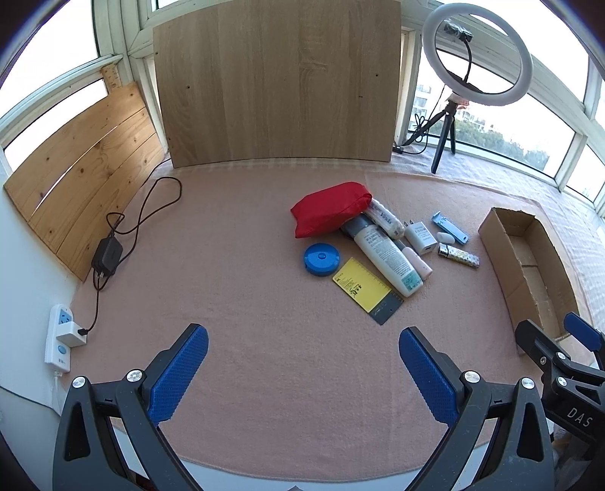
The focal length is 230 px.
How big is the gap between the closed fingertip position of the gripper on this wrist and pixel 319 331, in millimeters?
152

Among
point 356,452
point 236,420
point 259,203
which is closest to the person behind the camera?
point 356,452

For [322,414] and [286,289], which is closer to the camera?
[322,414]

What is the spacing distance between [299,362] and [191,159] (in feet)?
1.73

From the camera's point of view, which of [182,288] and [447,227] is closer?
[182,288]

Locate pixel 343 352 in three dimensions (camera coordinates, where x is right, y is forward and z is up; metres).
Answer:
(0.047, 0.255, -0.111)

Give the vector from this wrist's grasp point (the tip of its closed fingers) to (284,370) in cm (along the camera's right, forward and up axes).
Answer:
(-2.2, 11.3, -9.4)

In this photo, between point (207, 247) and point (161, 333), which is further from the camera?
point (207, 247)

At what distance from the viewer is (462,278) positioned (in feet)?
1.00

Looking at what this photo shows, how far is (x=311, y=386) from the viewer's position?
23.2 centimetres

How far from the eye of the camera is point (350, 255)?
0.34 meters

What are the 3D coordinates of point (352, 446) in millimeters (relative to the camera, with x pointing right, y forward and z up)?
(52, 187, -205)

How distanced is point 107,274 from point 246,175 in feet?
1.15

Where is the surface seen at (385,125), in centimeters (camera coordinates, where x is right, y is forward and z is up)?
(18.0, 43.2, 29.1)

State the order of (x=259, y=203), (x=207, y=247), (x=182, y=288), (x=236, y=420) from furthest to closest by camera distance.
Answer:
(x=259, y=203), (x=207, y=247), (x=182, y=288), (x=236, y=420)

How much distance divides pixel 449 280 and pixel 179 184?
1.872ft

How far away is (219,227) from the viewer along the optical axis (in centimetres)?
37.6

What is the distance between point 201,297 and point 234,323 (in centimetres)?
6.5

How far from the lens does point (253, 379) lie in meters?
0.24

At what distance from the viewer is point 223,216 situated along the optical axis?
0.39m

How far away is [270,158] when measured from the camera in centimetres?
50.5

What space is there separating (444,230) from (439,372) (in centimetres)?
36.8

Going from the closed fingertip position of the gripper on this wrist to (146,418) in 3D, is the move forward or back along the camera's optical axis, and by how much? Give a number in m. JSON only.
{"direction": "back", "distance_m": 0.087}

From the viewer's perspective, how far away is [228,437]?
194 mm

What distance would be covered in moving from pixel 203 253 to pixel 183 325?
0.391ft

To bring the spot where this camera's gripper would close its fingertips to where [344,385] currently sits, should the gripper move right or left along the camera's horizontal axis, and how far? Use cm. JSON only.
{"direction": "right", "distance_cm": 4.5}

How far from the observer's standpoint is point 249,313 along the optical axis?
0.940ft
